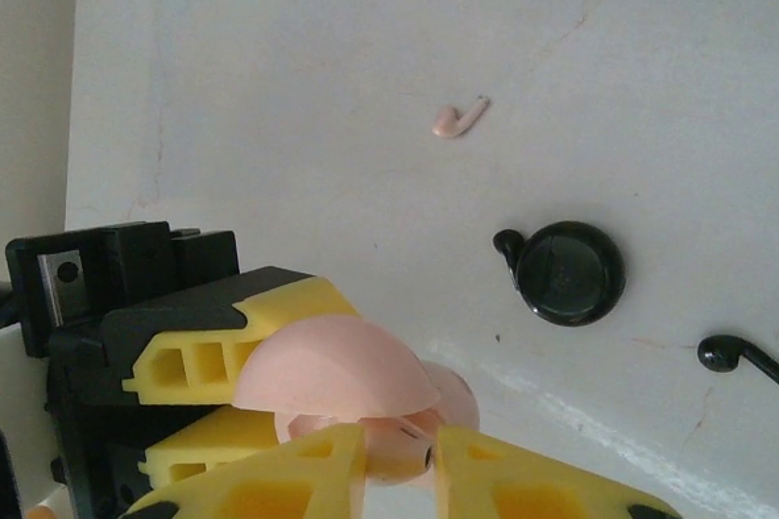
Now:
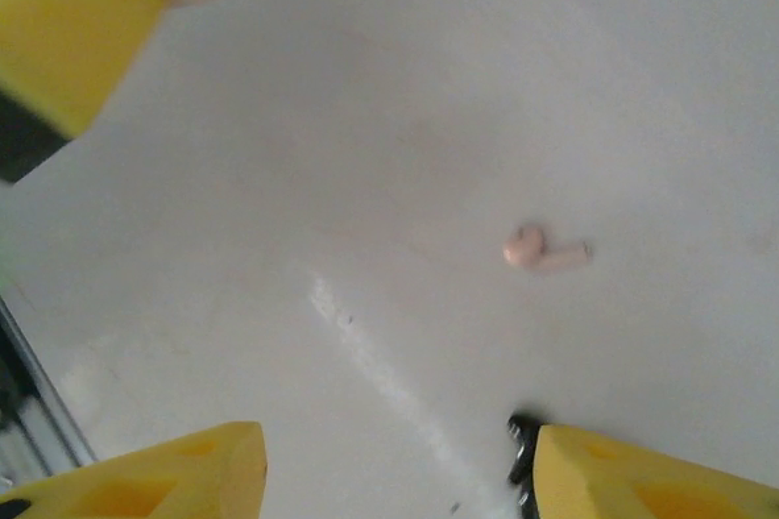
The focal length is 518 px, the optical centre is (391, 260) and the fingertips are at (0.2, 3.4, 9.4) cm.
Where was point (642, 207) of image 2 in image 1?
[500, 47]
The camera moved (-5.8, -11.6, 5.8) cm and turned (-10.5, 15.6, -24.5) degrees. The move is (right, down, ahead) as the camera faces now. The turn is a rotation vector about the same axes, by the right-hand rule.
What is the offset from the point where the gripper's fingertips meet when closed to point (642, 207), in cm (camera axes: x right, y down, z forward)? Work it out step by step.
In image 1: (500, 47)
Lens distortion: small
With the camera's turn undone = (500, 47) rotated by (10.5, -15.6, 24.5) degrees = (467, -19)
Parallax in y = -19 - 207 = -226 px
Pixels from centre = -19 - 260 = -279 px
Depth = (focal length * move down - pixels from centre * move ahead) / parallax = (518 * (-11.6) - (-279) * 5.8) / (-226) = (-6008.8 - (-1618.2)) / (-226) = -4390.6 / (-226) = 19.4 cm
Right of the camera = (x - centre x) * depth / focal length = (642 - 391) * 19.4 / 518 = 9.4 cm
Down from the camera = (y - centre y) * depth / focal length = (207 - 260) * 19.4 / 518 = -2.0 cm
From the fingertips = (right, down, depth) - fingertips = (9.4, -2.0, 19.4) - (0.2, 3.4, 9.4) = (9.2, -5.4, 10.0) cm
If I closed now, would that point be between the fingertips? no
